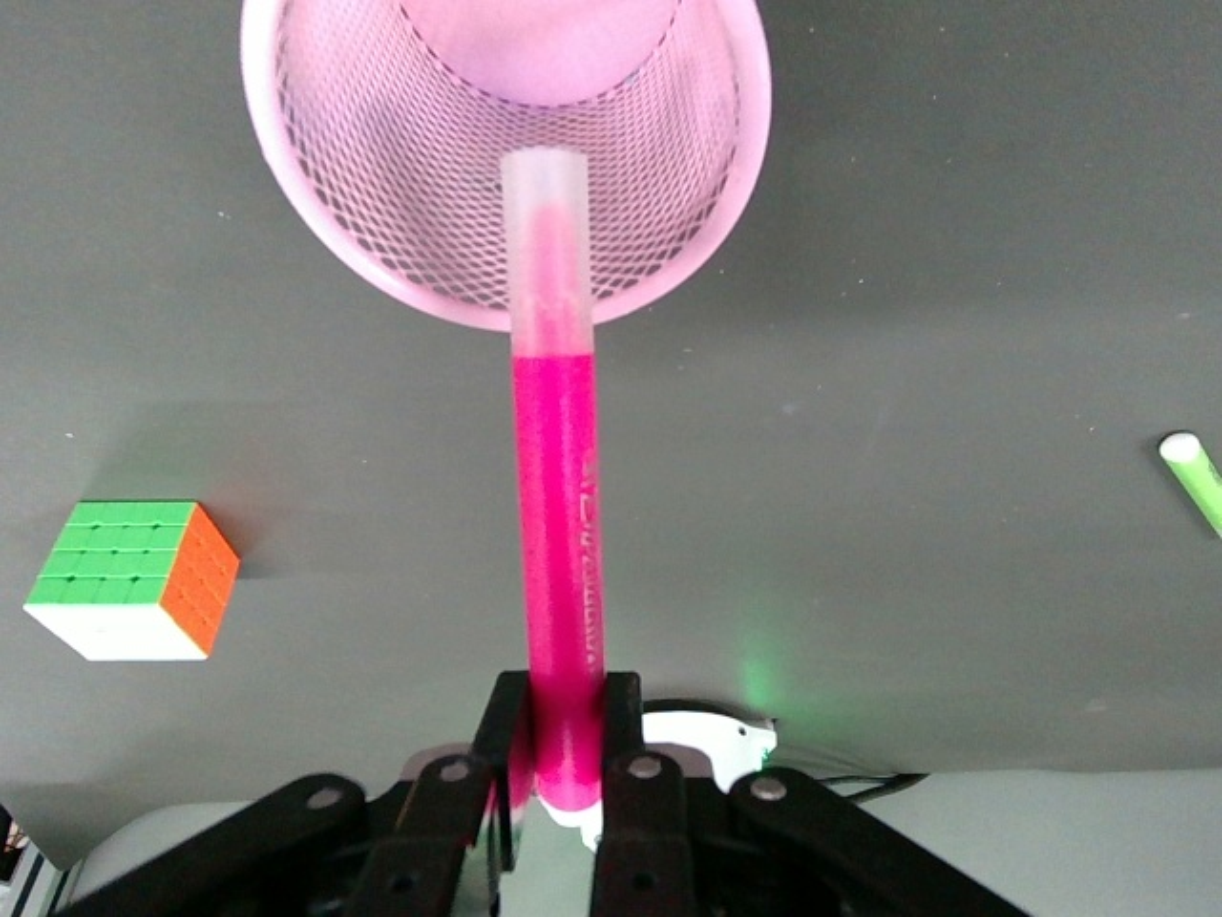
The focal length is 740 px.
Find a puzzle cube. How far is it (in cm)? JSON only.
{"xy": [138, 577], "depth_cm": 34.5}
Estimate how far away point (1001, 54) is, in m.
0.212
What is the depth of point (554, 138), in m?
0.208
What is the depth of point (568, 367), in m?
0.129
